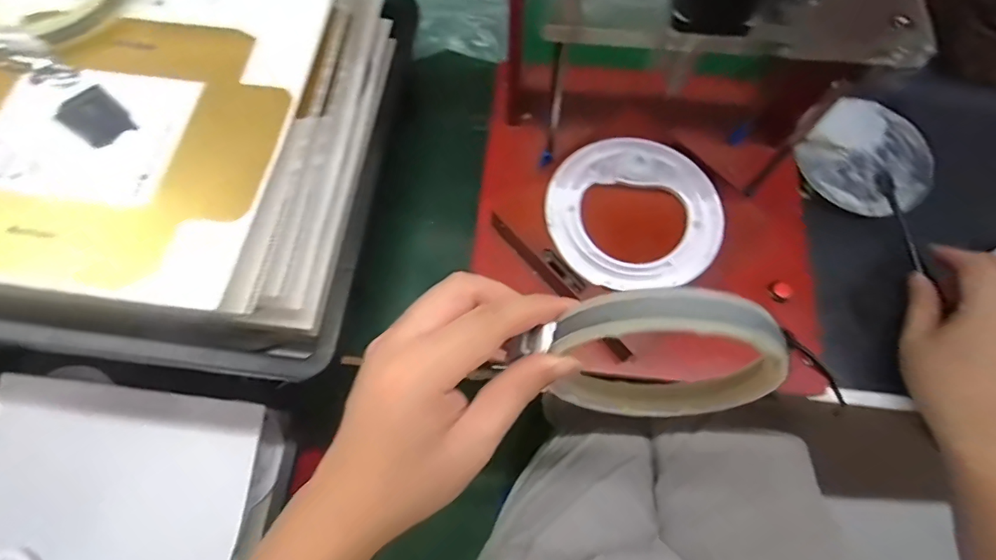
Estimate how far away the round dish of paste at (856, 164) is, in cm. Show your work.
Edges: (793, 157), (933, 157)
True size ≈ 14.0 cm
Size in pixels = 933 - 793 = 140 px
Focal length ≈ 480 px
Distance from the camera = focal length · true size / size in pixels = 480 · 14.0 / 140 = 48.0 cm
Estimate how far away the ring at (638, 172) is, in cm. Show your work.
Edges: (544, 213), (723, 213)
True size ≈ 14.3 cm
Size in pixels = 723 - 544 = 179 px
Distance from the camera = focal length · true size / size in pixels = 480 · 14.3 / 179 = 38.3 cm
